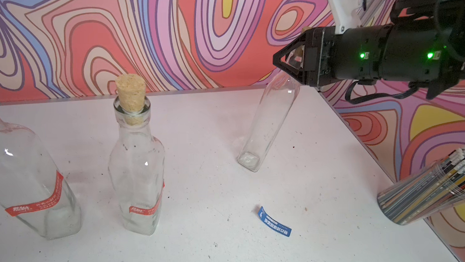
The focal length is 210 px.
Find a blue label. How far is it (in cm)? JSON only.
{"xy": [275, 226], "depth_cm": 43.3}
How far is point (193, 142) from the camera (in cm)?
51.0
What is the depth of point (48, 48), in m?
0.433
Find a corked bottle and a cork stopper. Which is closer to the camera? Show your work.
Corked bottle: at (135, 166), depth ≈ 21.8 cm
Cork stopper: at (129, 83), depth ≈ 16.3 cm
Depths: 16.3 < 21.8
Closer: cork stopper
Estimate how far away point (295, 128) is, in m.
0.622
